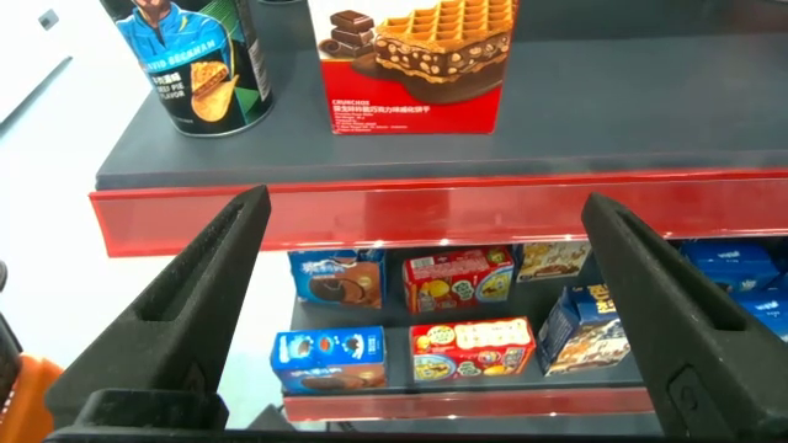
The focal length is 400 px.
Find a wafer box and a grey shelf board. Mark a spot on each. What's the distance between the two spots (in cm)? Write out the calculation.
Wafer box: pixel (414, 53), depth ≈ 19.3 cm
Grey shelf board: pixel (647, 85), depth ≈ 26.3 cm
Gap in the image plane ≈ 15.8 cm
Depth gap = 26.3 - 19.3 = 7.0 cm
Straight-line distance = √(gap in the image plane² + depth gap²) = √(15.8² + 7.0²) = 17.3 cm
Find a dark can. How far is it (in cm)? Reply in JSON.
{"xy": [190, 37], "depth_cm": 18.7}
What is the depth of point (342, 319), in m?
0.548
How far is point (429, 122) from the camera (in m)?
0.221
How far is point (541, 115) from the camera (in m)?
0.240
